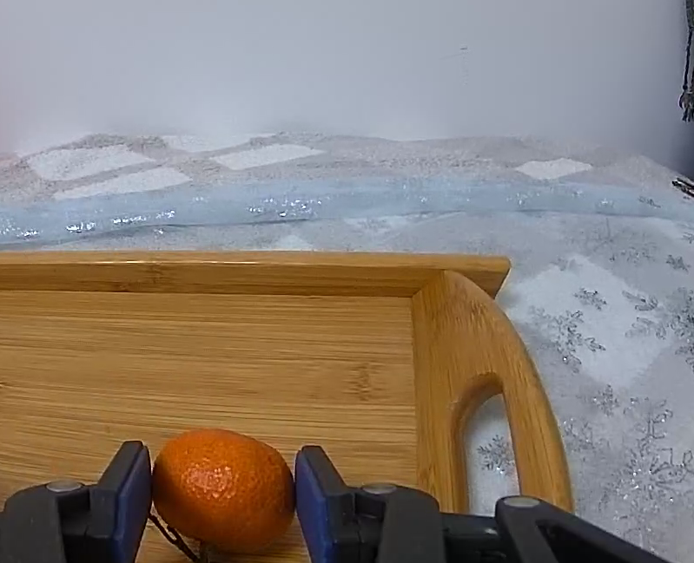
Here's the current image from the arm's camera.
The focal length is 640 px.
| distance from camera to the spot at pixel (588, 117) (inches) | 24.2 |
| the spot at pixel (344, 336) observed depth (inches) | 10.4 |
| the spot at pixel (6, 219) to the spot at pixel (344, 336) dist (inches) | 9.5 |
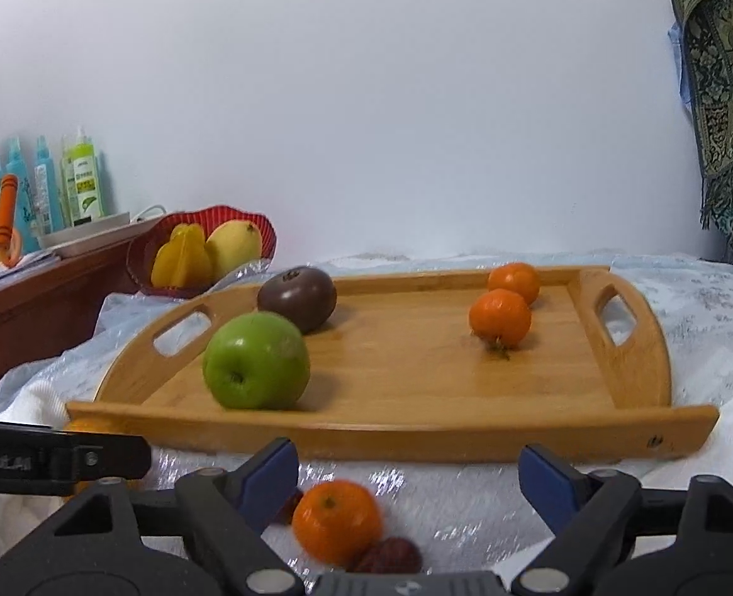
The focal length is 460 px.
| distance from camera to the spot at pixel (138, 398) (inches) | 11.8 |
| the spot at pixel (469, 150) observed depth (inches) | 28.9 |
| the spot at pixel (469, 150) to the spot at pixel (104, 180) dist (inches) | 29.8 |
